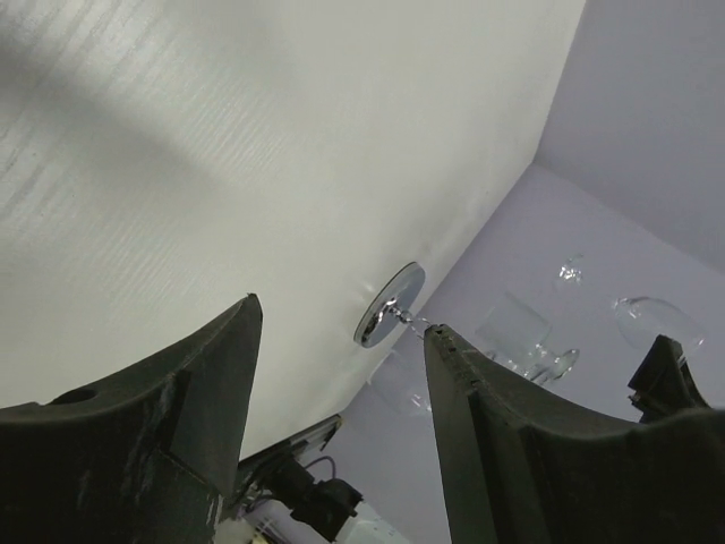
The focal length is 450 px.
Question: Which is farther from the spot the photo was taken from, the point at column 283, row 272 or the point at column 424, row 519? Answer in a sentence.
Answer: Seen from the camera, of the point at column 283, row 272 and the point at column 424, row 519 the further one is the point at column 424, row 519.

Question: What's the depth of the point at column 663, row 504 in this frame? Answer in a sentence.
Answer: The z-distance from the camera to the point at column 663, row 504 is 1.6 inches.

Question: Give me the depth of the point at column 151, row 508. Answer in a sentence.
Answer: Looking through the camera, the point at column 151, row 508 is about 3.0 inches away.

Question: Seen from the camera, which is farther off, the point at column 176, row 121 or the point at column 675, row 396? Answer in a sentence.
Answer: Of the two, the point at column 176, row 121 and the point at column 675, row 396, the farther is the point at column 675, row 396.

Question: Can you tell how far the point at column 254, row 326 is from the camera? Answer in a sentence.
Answer: In this image, the depth of the point at column 254, row 326 is roughly 5.9 inches.

